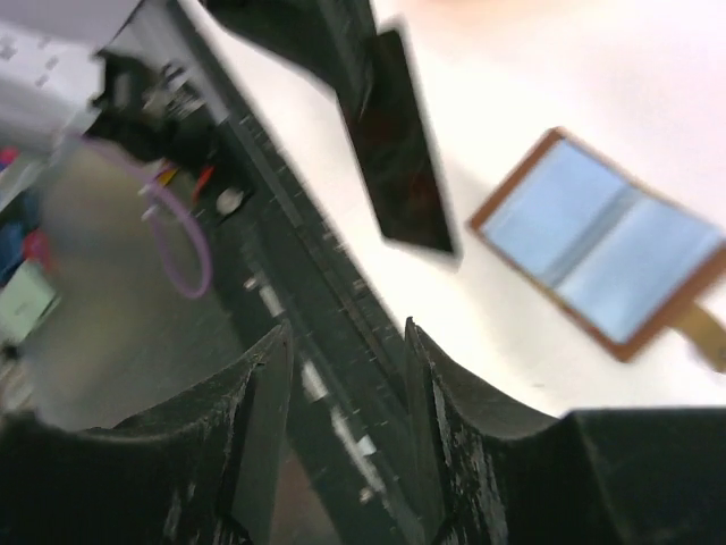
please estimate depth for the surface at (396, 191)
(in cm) 17.2
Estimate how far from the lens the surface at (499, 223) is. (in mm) 354
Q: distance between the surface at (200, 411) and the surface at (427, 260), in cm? 32.5
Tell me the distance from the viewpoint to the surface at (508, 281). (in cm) 35.7
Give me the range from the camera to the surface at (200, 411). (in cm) 7.9
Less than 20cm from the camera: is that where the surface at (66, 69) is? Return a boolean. false
